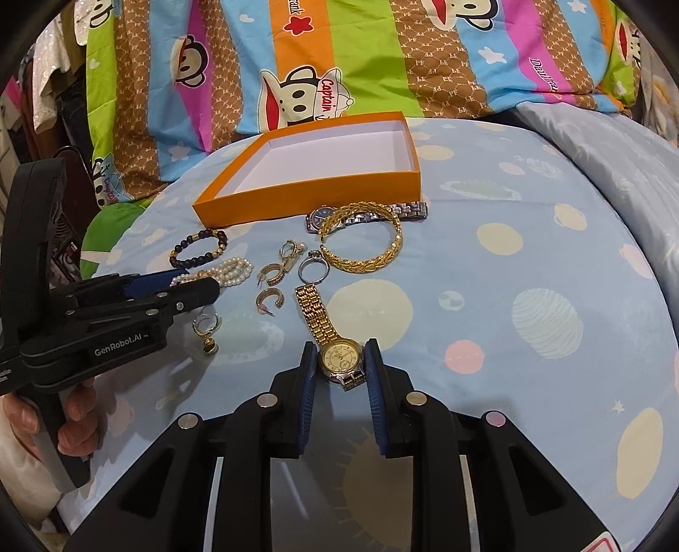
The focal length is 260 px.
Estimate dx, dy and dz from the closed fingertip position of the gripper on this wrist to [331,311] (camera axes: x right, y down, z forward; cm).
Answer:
(-0.7, -2.2, 1.9)

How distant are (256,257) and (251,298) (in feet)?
0.128

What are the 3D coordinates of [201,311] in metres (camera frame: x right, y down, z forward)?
(-0.099, 0.018, 0.168)

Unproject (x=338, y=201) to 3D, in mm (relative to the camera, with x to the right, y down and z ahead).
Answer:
(-2, -65, 195)

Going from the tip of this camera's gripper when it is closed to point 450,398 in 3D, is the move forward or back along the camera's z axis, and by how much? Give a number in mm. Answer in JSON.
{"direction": "back", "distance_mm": 26}

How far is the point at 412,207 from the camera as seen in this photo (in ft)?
0.593

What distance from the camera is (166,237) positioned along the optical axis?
26.0 cm

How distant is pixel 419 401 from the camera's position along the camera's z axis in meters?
0.071

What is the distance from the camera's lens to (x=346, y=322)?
141 millimetres

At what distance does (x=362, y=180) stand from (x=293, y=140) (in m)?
0.234

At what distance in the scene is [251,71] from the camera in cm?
43.3

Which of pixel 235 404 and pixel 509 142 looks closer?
pixel 235 404

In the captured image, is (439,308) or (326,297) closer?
(439,308)

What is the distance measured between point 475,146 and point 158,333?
35.1 cm

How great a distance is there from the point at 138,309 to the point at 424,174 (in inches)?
9.77

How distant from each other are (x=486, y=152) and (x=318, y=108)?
1.226 ft

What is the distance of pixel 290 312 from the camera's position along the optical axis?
152 mm

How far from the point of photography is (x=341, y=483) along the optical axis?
8.9 centimetres

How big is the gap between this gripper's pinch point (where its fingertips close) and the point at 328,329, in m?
0.017

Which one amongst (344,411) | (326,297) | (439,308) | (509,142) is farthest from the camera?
(509,142)

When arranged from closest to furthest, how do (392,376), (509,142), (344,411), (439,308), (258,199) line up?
1. (392,376)
2. (344,411)
3. (439,308)
4. (258,199)
5. (509,142)

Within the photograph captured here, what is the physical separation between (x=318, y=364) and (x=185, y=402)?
86 millimetres

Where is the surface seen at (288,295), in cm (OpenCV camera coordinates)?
(-3.2, 0.6, 16.1)

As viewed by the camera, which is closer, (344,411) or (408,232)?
(344,411)

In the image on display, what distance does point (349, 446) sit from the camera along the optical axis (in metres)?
0.099

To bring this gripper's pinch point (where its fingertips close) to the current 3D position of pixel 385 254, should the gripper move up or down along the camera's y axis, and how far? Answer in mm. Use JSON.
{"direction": "up", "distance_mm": 55}

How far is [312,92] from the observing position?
45.0 centimetres
